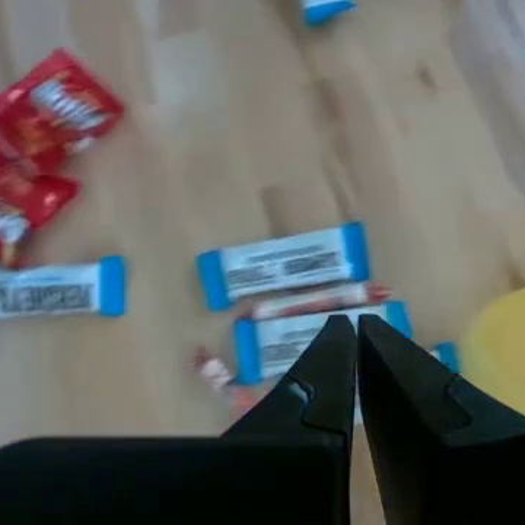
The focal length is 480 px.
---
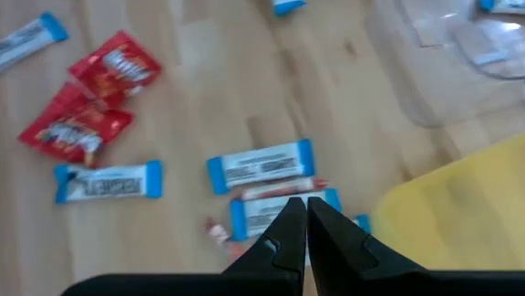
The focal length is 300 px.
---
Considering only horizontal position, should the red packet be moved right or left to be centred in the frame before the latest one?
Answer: right
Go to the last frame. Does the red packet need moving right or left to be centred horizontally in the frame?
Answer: right
